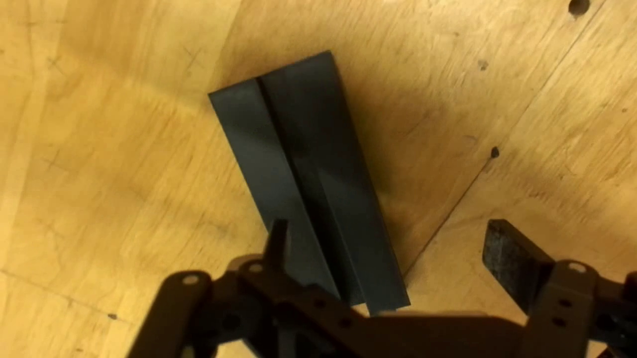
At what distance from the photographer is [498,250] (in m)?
0.15

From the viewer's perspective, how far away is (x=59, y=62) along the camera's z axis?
19.2 cm

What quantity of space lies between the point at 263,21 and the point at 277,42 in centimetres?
1.2

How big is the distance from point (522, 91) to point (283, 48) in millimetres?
125

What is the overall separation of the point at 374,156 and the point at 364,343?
0.14 metres

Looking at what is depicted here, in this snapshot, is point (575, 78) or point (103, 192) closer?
point (575, 78)

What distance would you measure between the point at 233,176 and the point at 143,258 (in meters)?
0.08

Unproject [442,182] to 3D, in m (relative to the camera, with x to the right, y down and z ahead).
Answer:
(0.069, 0.001, 0.207)

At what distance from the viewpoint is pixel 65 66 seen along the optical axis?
19.2 centimetres

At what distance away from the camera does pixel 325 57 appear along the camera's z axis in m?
0.17

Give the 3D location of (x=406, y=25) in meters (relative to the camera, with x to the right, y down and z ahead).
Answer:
(0.043, -0.077, 0.180)

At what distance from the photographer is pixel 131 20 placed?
184mm

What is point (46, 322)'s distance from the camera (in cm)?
25.1

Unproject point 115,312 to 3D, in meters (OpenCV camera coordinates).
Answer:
(-0.137, 0.088, 0.245)

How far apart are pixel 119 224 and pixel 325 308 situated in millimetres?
183

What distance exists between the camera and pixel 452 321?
9.3 centimetres

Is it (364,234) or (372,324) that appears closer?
(372,324)

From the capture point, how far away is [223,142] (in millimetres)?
203

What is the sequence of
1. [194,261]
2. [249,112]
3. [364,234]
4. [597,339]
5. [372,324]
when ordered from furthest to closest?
[194,261], [364,234], [249,112], [597,339], [372,324]

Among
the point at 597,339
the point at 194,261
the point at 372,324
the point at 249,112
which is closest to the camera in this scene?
the point at 372,324

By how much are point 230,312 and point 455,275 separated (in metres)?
0.16

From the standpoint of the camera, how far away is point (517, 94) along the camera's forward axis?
189 mm

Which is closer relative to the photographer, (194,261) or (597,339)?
(597,339)
